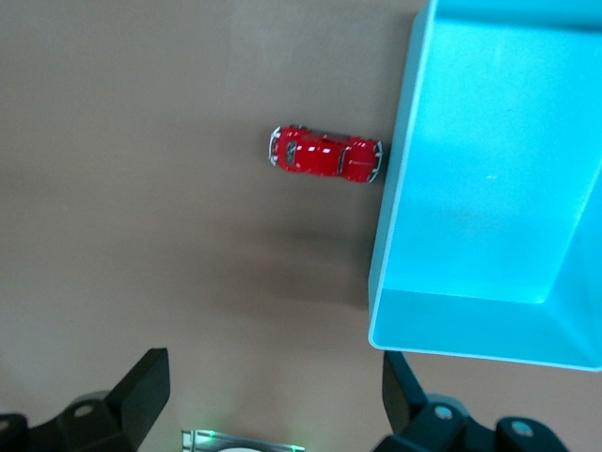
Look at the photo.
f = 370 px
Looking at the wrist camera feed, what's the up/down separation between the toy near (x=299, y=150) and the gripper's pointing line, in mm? 112 mm up.
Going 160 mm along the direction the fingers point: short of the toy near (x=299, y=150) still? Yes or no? Yes.
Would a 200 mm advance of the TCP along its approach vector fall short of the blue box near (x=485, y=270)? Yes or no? Yes.
